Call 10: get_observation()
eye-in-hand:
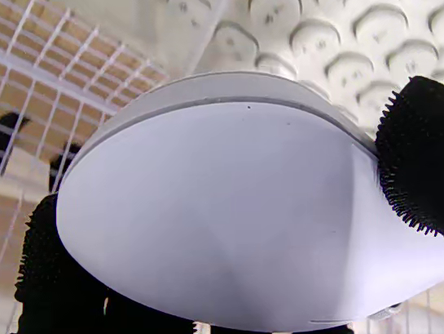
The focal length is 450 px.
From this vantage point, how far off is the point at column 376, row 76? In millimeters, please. 169
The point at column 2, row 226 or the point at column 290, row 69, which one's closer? point at column 290, row 69
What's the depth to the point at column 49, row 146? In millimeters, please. 405
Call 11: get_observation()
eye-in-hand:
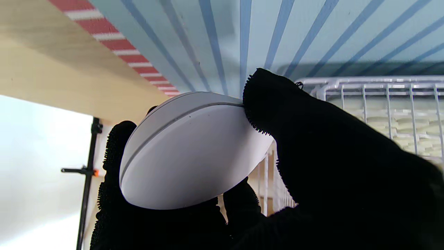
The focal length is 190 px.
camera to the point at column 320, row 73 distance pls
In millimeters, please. 154
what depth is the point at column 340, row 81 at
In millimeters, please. 136
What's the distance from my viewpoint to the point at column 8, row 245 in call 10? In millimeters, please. 407
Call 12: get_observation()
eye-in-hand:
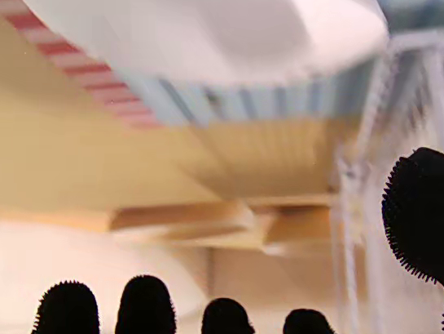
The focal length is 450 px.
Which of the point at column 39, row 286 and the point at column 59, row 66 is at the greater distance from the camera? point at column 39, row 286
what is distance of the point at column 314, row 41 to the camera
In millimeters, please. 179
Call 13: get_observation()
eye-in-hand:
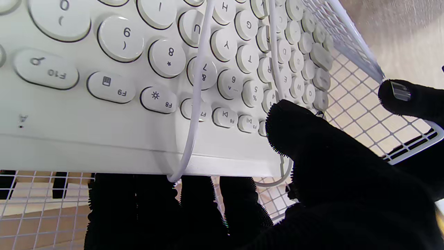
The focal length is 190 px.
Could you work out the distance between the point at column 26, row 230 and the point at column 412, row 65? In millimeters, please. 683
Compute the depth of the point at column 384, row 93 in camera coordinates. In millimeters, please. 133
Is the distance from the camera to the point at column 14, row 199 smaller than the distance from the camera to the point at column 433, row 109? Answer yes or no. no
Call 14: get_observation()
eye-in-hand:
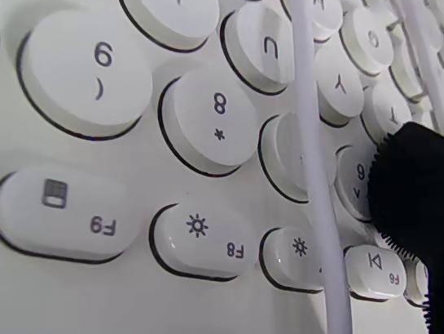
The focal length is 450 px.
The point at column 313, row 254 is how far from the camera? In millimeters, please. 85
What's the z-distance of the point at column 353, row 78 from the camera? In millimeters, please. 106
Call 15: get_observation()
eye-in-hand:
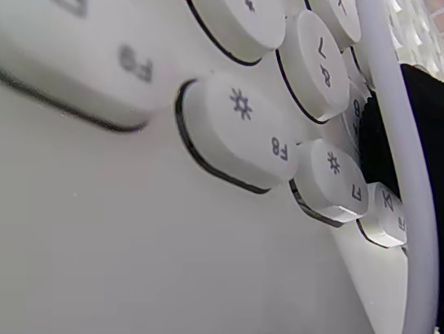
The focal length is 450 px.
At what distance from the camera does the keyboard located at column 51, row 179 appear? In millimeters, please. 52
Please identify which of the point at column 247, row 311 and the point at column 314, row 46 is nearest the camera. point at column 247, row 311
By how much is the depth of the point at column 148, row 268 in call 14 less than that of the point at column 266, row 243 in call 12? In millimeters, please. 523
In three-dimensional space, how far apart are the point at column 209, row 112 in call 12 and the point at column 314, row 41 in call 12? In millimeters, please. 99
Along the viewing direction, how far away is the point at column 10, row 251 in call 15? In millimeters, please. 47
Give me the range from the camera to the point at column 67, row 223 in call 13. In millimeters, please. 331
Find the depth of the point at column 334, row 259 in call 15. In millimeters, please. 86
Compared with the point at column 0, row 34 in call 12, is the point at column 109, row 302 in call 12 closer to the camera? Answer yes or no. no
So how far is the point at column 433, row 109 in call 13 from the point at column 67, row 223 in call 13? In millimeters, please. 493
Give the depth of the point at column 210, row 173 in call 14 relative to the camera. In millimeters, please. 79
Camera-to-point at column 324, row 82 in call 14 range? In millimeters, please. 100
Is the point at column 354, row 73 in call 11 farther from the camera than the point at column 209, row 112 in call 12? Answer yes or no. no
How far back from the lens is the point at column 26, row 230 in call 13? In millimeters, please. 295
